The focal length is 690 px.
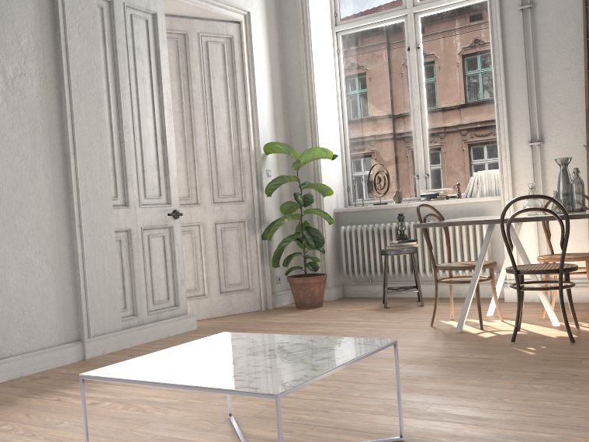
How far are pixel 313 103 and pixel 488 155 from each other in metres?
1.81

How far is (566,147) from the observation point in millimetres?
5887

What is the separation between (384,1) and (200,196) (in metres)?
2.85

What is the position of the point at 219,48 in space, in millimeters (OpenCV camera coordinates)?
(-721, -1647, 6570)

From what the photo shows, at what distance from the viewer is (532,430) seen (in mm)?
2715

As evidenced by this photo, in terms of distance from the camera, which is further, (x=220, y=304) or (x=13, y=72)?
(x=220, y=304)

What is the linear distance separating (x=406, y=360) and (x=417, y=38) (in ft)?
13.1

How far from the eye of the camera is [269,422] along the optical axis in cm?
303

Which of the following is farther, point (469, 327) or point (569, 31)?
point (569, 31)

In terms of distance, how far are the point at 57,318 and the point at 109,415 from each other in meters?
1.55

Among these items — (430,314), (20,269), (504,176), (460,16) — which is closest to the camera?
(20,269)

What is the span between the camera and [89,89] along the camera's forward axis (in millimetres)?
4995

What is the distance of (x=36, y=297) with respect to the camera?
449 centimetres

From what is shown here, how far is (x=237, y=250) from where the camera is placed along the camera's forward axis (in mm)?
6608

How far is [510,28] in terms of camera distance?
239 inches

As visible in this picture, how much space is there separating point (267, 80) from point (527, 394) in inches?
181

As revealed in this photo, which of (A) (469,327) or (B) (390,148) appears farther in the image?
(B) (390,148)

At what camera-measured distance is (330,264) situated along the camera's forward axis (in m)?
7.16

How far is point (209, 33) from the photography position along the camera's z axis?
650 centimetres

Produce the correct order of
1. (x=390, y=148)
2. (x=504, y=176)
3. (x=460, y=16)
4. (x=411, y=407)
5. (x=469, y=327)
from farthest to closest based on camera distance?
(x=390, y=148)
(x=460, y=16)
(x=504, y=176)
(x=469, y=327)
(x=411, y=407)

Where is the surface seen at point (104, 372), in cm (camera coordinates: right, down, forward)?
(-68, 54, 241)

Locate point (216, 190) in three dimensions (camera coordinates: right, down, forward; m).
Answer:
(-0.74, -0.29, 6.49)

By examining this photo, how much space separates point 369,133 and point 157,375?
542cm
